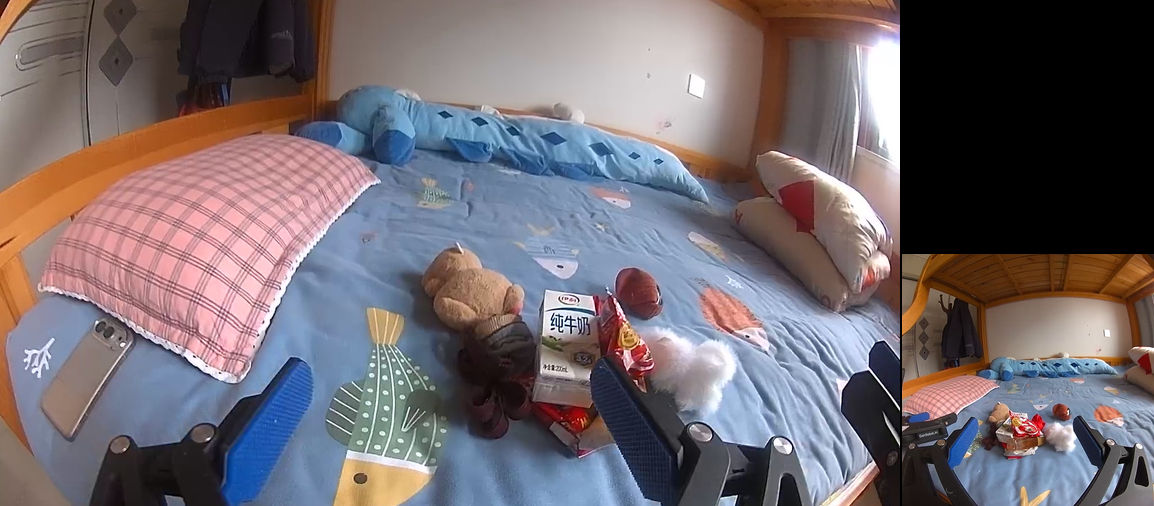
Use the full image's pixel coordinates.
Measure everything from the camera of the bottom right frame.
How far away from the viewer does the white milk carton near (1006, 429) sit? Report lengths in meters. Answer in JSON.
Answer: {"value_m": 0.301}
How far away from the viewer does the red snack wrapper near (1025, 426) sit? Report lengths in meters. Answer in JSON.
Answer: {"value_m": 0.283}
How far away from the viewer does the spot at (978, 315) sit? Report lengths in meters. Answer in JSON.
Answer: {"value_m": 1.265}
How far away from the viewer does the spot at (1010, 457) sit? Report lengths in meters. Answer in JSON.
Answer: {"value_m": 0.256}
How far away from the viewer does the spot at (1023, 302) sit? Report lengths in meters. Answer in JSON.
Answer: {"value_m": 1.253}
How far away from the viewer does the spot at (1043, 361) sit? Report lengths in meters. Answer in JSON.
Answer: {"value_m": 1.244}
